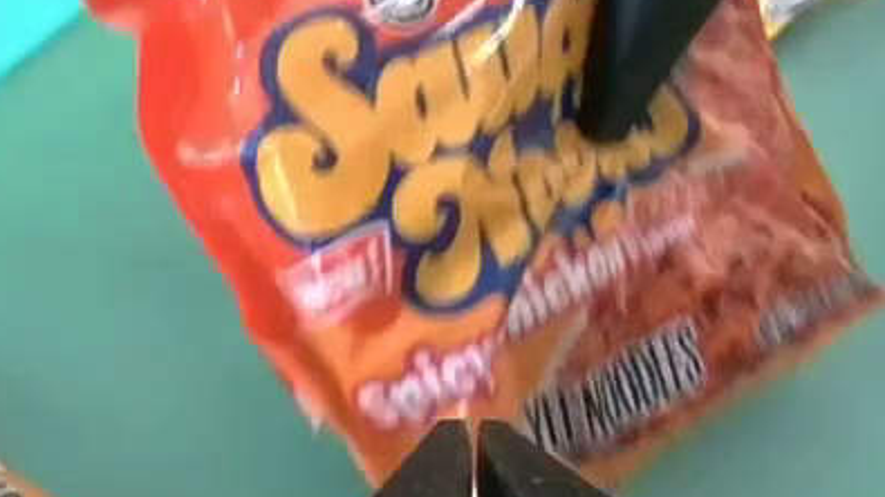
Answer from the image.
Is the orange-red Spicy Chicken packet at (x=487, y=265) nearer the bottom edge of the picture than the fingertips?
No.
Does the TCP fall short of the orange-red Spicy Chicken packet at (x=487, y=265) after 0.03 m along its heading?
No.
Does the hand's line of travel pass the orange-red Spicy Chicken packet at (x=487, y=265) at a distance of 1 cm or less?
No.
